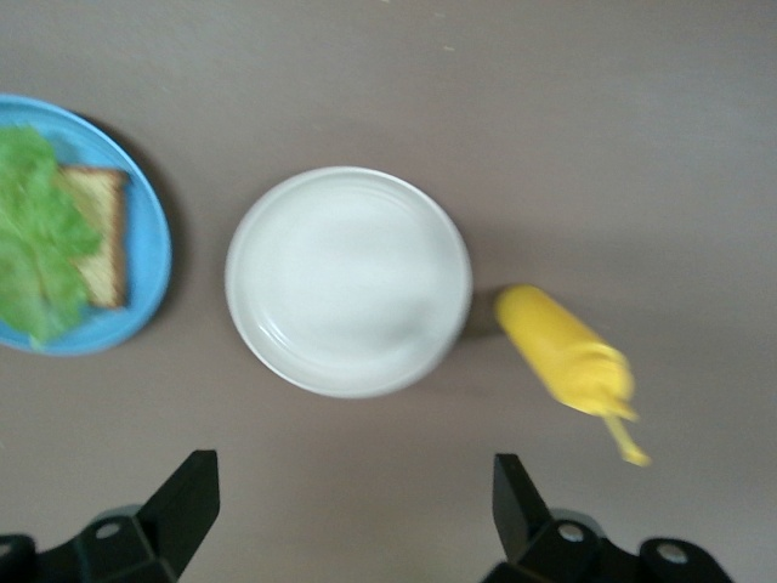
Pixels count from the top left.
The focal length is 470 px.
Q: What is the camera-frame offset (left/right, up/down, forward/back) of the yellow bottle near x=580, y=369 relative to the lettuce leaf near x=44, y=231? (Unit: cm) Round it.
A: right: 38, down: 9 and back: 5
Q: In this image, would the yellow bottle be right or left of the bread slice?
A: right
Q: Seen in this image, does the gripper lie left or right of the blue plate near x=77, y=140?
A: right
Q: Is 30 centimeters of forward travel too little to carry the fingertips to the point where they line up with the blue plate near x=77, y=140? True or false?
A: False.
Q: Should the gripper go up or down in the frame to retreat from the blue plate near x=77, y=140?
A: down
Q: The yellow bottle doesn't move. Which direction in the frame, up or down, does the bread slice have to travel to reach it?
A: down
